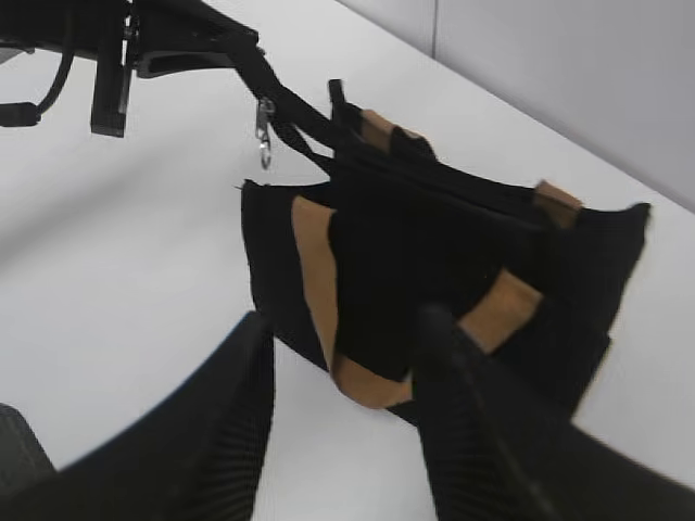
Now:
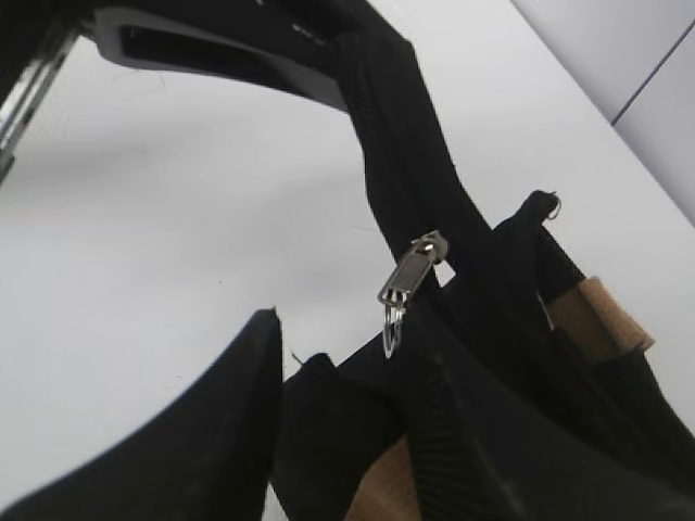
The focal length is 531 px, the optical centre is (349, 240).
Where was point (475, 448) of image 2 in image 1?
on the gripper
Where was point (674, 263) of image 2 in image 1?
[499, 128]
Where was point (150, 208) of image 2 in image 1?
[142, 217]
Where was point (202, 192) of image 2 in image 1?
[174, 195]
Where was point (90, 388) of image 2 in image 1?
[144, 330]
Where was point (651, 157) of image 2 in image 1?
[467, 70]
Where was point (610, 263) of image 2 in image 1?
[457, 143]
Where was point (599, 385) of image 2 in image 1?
[389, 156]
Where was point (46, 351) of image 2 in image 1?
[107, 321]
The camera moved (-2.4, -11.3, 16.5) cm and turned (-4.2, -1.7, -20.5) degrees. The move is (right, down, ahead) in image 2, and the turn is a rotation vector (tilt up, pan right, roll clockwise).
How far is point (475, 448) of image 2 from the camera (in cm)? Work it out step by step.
Match in image 1: it moves with the camera, so can't triangulate
Depth by eye ≈ 6.9 cm
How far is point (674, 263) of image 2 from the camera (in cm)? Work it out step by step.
Match in image 1: (499, 128)
Lens distortion: small
With the camera's turn undone = (499, 128) rotated by (4.2, 1.7, 20.5) degrees = (556, 151)
Parallax in x = 556 - 674 = -118 px
Pixels from centre = 556 - 349 = 207 px
Depth = (focal length * move right - pixels from centre * move ahead) / parallax = (531 * (-2.4) - 207 * 16.5) / (-118) = (-1274.4 - 3415.5) / (-118) = -4689.9 / (-118) = 39.7 cm
